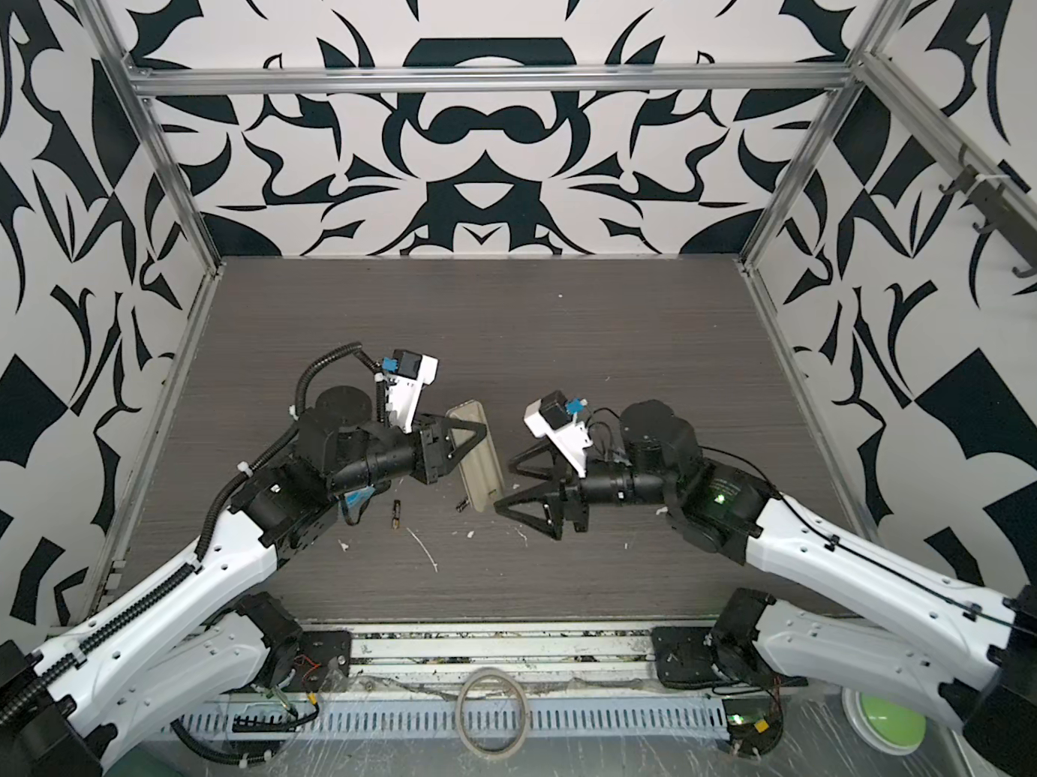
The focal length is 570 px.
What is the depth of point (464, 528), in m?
0.869
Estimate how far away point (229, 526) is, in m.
0.517
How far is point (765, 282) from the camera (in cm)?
125.1
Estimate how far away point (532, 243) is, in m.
1.253
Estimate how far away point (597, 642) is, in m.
0.779
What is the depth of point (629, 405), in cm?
60.0
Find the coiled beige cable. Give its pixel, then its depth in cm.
(492, 670), 76.8 cm
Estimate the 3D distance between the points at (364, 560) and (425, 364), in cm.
37.6
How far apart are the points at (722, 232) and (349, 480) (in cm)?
99.4
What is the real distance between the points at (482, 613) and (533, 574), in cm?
9.0
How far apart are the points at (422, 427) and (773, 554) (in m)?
0.355
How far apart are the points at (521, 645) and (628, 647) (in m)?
0.144
